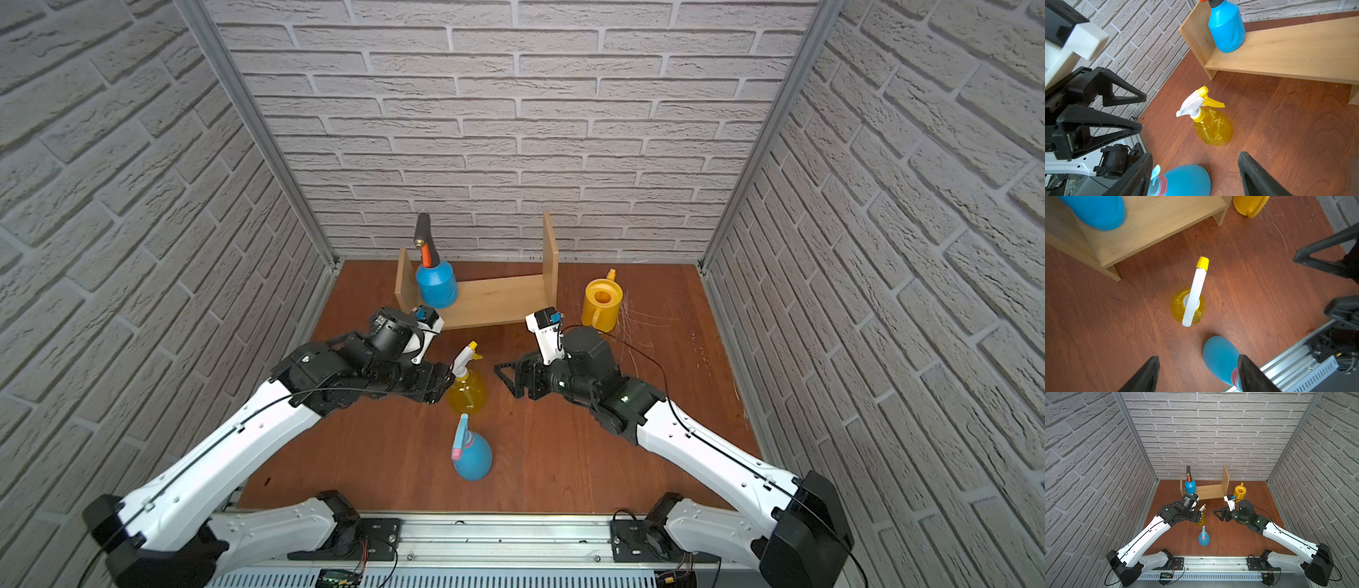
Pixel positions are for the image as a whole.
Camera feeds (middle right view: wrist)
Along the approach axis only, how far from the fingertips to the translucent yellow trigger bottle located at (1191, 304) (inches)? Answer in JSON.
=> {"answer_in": 2.6}
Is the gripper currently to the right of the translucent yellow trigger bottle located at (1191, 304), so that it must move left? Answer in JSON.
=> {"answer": true}
